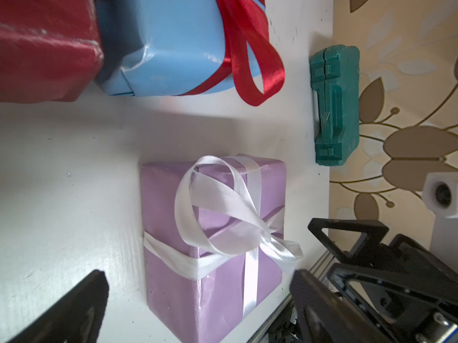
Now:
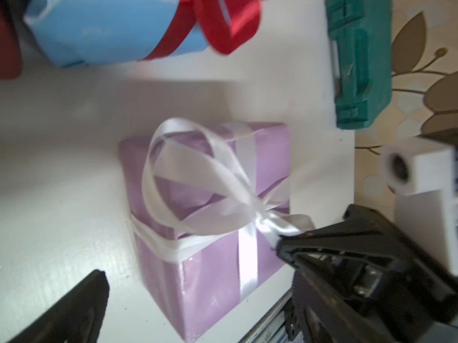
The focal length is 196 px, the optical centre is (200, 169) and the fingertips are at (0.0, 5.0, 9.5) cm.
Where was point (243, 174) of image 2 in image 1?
[251, 202]
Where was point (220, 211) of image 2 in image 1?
[236, 233]
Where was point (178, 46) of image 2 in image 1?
[208, 89]
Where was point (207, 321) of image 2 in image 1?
[216, 337]
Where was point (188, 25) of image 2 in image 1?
[222, 77]
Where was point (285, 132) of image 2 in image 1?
[283, 168]
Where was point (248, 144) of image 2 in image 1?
[256, 177]
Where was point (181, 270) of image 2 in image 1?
[199, 287]
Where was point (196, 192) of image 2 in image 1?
[217, 216]
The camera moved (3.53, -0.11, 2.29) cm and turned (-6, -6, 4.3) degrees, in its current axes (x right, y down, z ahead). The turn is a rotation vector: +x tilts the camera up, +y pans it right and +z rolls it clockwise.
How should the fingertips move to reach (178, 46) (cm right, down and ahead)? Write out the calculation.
Match in image 1: (208, 89)
Lens distortion: small
Corrected for the turn = (208, 89) rotated by (6, 6, -4.3) degrees = (222, 62)
Parallax in x = 222 - 178 = 44 px
Pixels from centre = 222 - 200 = 22 px
Depth = (focal length * move right - pixels from centre * move ahead) / parallax = (196 * 3.53 - 22 * 2.29) / 44 = (691.88 - 50.38) / 44 = 641.5 / 44 = 14.6 cm
Right of the camera ≈ -1.6 cm
Down from the camera ≈ -8.6 cm
From the fingertips = (right, down, depth) - fingertips = (-1.6, -8.6, 14.6) - (0.0, 5.0, 9.5) = (-1.6, -13.6, 5.1) cm
Is that point where the fingertips would close? no
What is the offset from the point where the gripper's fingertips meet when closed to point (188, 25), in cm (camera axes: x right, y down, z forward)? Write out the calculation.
Match in image 1: (222, 77)
Lens distortion: small
Corrected for the turn = (222, 77) rotated by (6, 6, -4.3) degrees = (237, 46)
Parallax in x = 237 - 188 = 49 px
Pixels from centre = 237 - 200 = 37 px
Depth = (focal length * move right - pixels from centre * move ahead) / parallax = (196 * 3.53 - 37 * 2.29) / 49 = (691.88 - 84.73) / 49 = 607.15 / 49 = 12.4 cm
Right of the camera ≈ -0.8 cm
Down from the camera ≈ -8.6 cm
From the fingertips = (right, down, depth) - fingertips = (-0.8, -8.6, 12.4) - (0.0, 5.0, 9.5) = (-0.8, -13.6, 2.9) cm
Is that point where the fingertips would close? no
